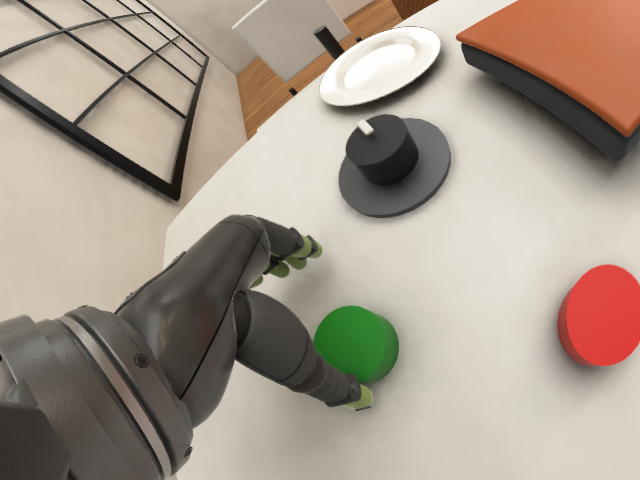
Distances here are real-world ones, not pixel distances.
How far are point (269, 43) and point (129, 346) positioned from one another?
1.287 m

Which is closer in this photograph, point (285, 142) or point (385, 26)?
point (285, 142)

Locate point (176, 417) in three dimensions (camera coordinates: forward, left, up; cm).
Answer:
(5.3, 3.6, -4.4)

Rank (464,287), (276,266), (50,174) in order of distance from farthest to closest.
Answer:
1. (50,174)
2. (276,266)
3. (464,287)

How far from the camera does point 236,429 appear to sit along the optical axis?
220 millimetres

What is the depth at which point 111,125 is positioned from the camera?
88.7 cm

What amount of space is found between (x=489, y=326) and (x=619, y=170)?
15.7cm

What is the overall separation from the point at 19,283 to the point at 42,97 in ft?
2.539

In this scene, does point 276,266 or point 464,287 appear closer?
point 464,287

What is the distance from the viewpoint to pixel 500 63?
163 mm

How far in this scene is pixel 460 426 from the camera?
128 millimetres

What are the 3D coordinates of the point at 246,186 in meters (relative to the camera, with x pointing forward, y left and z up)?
(0.380, 0.104, 0.076)

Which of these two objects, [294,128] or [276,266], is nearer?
[276,266]

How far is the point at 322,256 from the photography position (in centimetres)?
24.7

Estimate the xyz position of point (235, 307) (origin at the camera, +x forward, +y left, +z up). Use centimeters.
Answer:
(9.2, 3.0, -2.4)

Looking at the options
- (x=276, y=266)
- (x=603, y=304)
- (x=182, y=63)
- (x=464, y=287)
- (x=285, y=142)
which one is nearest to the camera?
(x=603, y=304)

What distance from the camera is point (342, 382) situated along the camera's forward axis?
0.128 metres

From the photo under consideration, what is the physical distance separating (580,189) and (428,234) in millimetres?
125

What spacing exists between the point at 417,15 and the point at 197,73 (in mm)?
2715

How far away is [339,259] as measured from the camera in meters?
0.235

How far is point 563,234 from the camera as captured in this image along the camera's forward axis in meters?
0.133

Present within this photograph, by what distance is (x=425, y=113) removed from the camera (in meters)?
0.243

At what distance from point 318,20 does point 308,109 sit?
964mm
